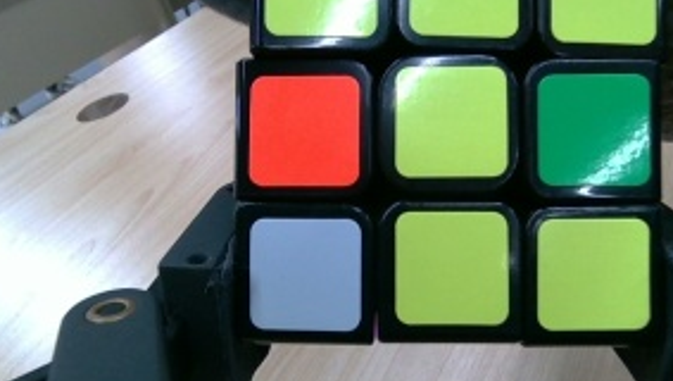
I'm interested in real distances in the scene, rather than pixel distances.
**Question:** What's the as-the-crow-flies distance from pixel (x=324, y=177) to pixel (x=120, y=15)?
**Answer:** 72.9 inches

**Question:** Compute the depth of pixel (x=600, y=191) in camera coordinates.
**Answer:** 2.9 inches

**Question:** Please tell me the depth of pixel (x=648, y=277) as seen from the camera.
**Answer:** 2.9 inches

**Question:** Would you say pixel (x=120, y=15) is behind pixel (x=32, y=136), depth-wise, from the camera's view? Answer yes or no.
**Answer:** Yes

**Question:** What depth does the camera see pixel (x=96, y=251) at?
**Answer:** 12.2 inches

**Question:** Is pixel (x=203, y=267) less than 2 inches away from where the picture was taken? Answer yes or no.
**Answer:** No

